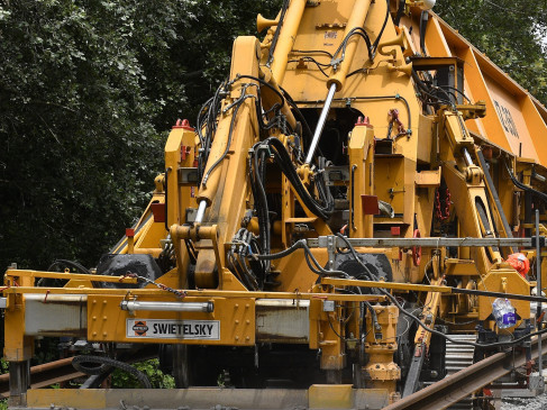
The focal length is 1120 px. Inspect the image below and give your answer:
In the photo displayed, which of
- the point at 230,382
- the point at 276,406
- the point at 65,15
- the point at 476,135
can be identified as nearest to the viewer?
the point at 276,406

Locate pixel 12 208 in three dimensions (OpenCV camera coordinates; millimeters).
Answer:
(-4007, 55, 17428)

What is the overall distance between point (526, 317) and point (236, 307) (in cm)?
408

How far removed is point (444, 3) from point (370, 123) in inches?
532

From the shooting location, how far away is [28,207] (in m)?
16.7

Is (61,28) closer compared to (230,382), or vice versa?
(230,382)

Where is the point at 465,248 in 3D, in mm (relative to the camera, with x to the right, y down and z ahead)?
(1911, 435, 11107)

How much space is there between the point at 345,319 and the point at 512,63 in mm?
16816

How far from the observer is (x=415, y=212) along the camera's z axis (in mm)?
9819

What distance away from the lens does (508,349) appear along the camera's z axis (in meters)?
9.81

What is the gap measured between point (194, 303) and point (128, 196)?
7.65 metres

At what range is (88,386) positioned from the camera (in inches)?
340

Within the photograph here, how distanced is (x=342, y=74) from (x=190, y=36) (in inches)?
359

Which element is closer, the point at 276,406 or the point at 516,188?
the point at 276,406

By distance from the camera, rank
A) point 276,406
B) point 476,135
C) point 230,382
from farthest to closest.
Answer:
point 476,135, point 230,382, point 276,406

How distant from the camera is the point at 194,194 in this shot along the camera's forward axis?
843 cm

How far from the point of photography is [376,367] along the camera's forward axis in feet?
25.5

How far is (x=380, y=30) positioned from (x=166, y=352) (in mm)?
4025

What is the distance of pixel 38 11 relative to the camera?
517 inches

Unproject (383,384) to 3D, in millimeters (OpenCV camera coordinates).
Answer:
(776, 1267, 7860)

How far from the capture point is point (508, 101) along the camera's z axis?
14803 millimetres

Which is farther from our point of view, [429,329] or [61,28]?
[61,28]

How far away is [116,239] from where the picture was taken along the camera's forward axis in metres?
16.6
